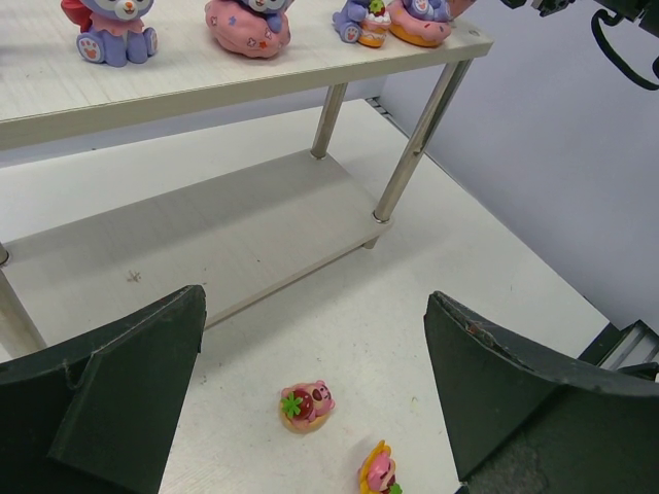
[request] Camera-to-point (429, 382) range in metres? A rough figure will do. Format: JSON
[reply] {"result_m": 0.54}
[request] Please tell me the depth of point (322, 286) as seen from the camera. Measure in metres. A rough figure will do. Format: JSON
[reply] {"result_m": 0.60}
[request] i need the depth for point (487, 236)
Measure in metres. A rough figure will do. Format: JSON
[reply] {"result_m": 0.77}
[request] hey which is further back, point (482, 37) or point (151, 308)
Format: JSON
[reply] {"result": "point (482, 37)"}
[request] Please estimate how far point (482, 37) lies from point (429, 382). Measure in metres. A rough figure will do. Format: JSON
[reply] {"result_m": 0.42}
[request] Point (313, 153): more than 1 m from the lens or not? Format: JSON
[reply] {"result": false}
